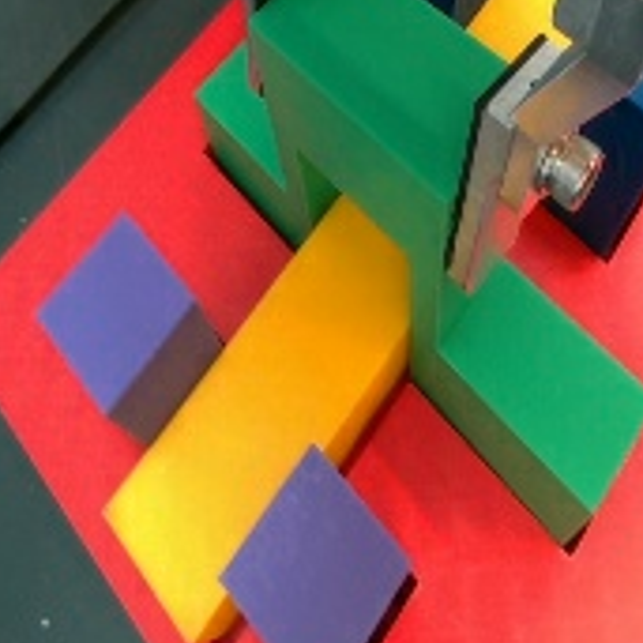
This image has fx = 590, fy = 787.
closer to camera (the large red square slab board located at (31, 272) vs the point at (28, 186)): The large red square slab board located at (31, 272).
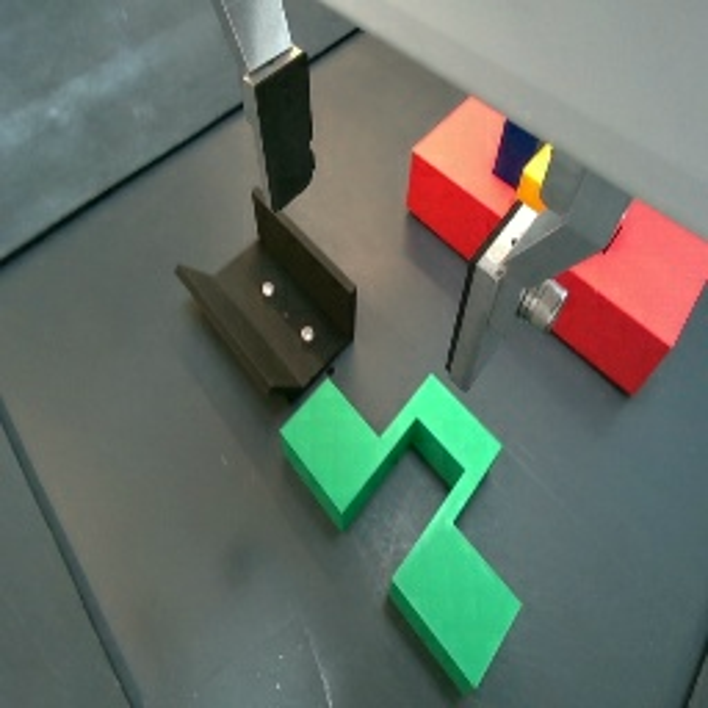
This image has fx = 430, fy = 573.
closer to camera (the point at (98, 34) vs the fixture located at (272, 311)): The fixture located at (272, 311).
